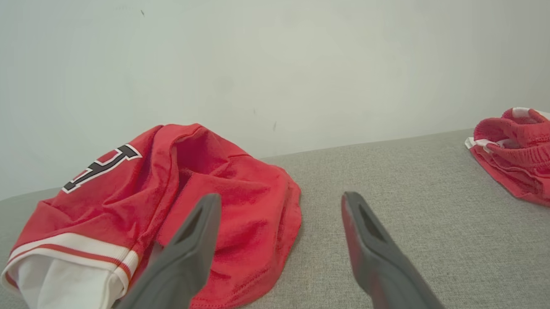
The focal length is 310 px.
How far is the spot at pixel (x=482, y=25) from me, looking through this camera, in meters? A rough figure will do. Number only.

0.49

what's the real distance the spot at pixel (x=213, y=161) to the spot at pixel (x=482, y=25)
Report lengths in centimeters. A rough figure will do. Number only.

50

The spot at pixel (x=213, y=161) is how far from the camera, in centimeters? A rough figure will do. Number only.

28

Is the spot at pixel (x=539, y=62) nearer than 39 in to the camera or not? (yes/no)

Yes

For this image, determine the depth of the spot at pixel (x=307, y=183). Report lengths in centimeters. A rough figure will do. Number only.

35

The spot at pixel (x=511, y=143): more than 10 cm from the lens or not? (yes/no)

Yes

